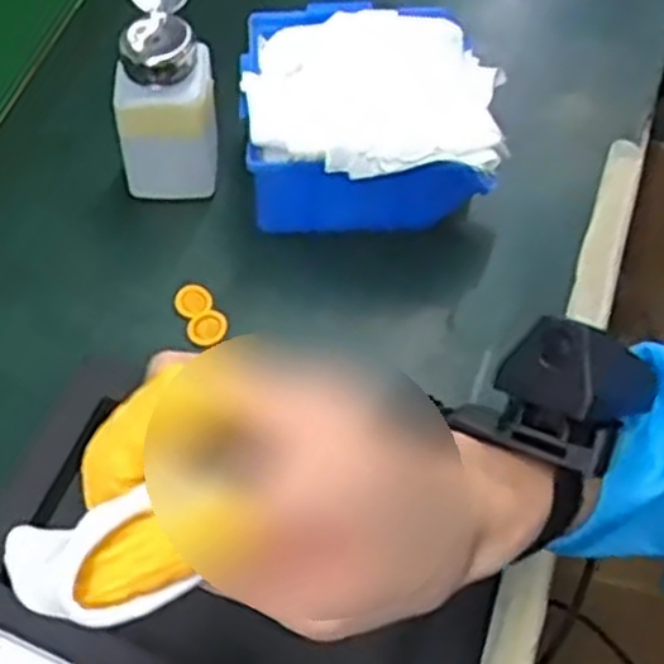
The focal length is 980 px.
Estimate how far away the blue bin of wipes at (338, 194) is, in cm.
56.7
